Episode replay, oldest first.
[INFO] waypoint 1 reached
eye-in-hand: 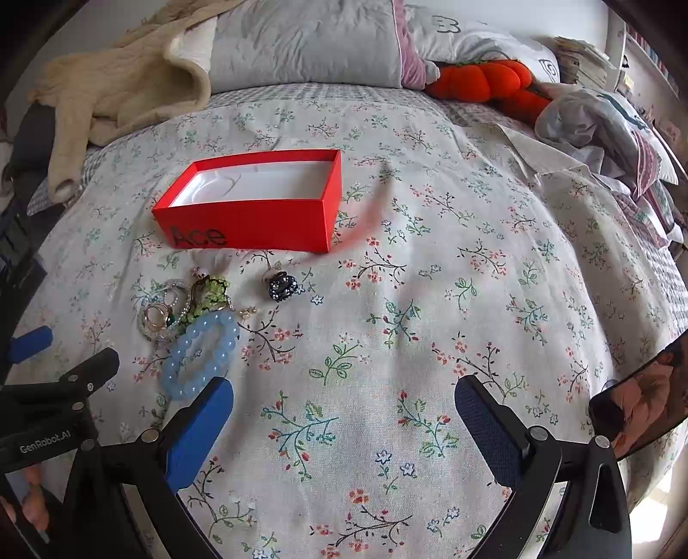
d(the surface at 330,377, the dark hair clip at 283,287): 7.8 cm
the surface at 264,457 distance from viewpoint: 13.6 cm
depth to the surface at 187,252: 23.8 cm
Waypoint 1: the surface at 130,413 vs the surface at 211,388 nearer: the surface at 211,388
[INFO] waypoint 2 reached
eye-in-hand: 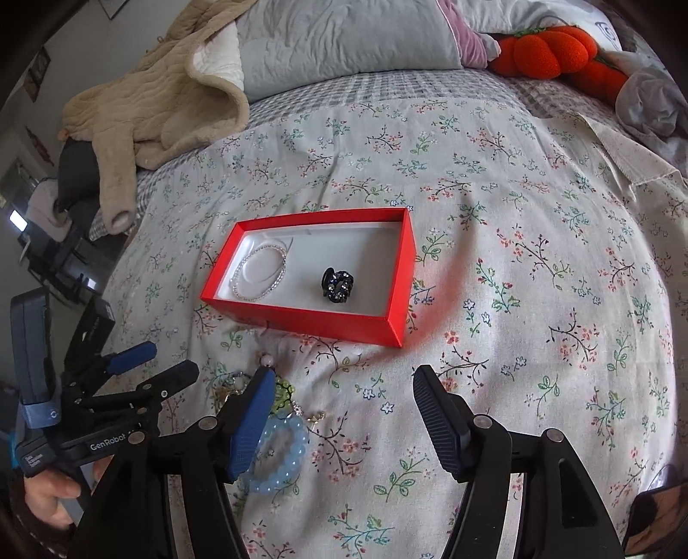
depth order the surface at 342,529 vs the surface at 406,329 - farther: the surface at 406,329
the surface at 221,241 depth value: 33.8 cm
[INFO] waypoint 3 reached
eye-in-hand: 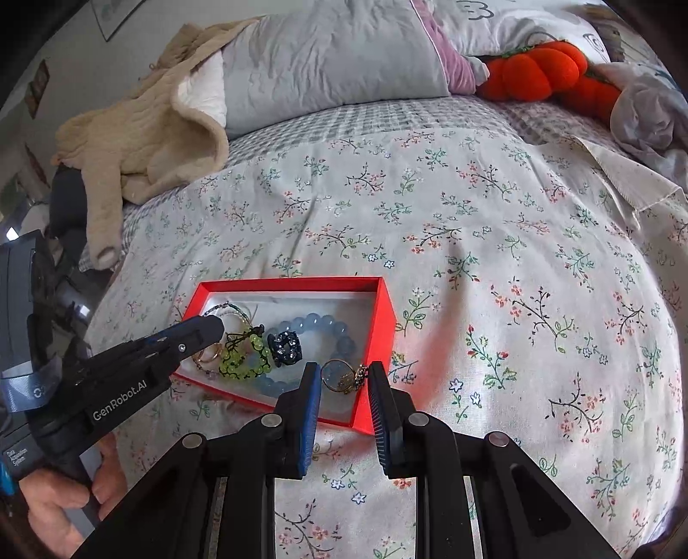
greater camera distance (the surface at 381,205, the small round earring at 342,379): the surface at 381,205
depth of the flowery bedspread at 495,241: 22.1 cm
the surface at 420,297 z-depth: 21.6 cm
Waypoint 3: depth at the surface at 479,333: 17.8 cm
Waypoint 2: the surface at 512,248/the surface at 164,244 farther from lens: the surface at 164,244
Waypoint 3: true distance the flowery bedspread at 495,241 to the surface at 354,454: 22.1 cm
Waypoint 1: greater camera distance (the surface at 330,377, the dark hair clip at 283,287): the dark hair clip at 283,287
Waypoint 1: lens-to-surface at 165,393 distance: 16.1 cm
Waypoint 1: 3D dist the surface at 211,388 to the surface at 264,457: 7.5 cm
